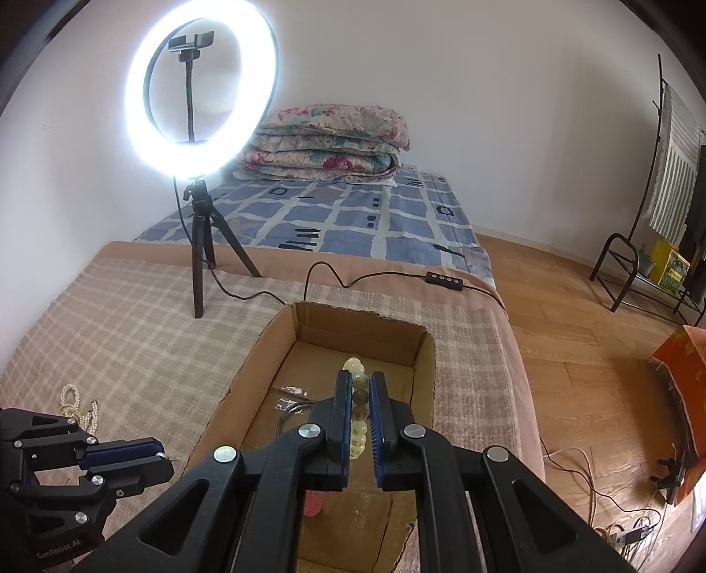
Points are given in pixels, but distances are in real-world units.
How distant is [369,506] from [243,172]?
47.92 inches

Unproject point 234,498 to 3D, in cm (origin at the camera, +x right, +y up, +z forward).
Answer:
(-3.2, -5.1, 5.3)

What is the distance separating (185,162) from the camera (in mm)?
275

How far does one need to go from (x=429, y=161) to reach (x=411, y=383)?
1384 millimetres

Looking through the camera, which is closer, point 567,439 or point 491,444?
point 491,444

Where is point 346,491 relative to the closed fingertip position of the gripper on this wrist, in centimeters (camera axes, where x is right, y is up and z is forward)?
(-0.9, -13.0, 7.5)

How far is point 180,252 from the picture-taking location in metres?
0.512

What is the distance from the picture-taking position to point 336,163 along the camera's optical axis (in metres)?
0.954

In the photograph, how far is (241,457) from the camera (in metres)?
0.065

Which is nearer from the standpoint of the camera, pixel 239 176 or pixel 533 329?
pixel 533 329

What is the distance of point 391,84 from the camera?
3.455ft

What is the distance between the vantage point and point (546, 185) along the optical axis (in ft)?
3.932

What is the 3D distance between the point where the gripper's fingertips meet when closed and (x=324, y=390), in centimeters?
17.3

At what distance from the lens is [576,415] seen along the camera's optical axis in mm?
586

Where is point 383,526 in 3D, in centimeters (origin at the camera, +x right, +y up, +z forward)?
(2.4, -19.0, 17.8)

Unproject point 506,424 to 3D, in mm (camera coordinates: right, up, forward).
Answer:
(170, -133, 251)

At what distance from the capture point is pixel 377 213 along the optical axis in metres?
0.759

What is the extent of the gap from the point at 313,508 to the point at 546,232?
6.096 ft

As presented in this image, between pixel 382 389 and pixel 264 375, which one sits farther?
pixel 264 375

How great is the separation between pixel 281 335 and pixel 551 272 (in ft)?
5.087

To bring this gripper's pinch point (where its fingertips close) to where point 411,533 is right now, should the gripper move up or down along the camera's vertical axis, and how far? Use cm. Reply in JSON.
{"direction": "down", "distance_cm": 11.9}

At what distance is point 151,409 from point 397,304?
0.379 meters

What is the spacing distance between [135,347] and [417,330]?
1.315 feet

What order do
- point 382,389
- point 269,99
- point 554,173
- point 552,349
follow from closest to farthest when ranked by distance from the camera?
point 382,389 → point 269,99 → point 552,349 → point 554,173

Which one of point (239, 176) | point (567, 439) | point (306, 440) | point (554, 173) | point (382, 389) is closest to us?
point (306, 440)

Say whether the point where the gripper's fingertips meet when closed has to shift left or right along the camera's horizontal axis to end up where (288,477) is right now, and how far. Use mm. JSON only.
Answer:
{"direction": "left", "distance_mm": 18}

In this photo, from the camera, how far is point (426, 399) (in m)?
0.236
